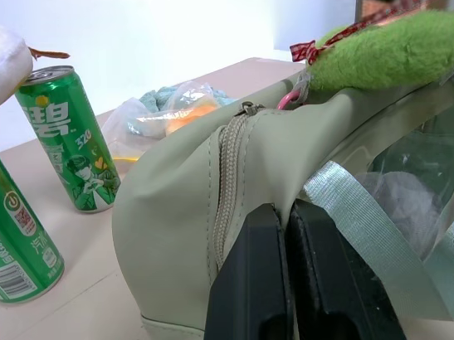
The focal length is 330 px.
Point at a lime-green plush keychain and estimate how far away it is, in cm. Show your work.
Location: (417, 49)
Edge pixels: (386, 25), (392, 85)
Size in pixels = sqrt((392 - 386)^2 + (85 - 25)^2) = 60 px
Real size: about 2.0 cm
Depth = focal length * real size / size in pixels = 330 * 2.0 / 60 = 11.0 cm
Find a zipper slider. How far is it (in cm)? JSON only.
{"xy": [248, 108], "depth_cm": 12.9}
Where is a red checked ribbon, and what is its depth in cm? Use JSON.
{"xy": [304, 47], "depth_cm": 14.2}
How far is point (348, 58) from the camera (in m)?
0.119
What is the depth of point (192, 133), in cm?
13.1
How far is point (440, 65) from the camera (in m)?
0.102
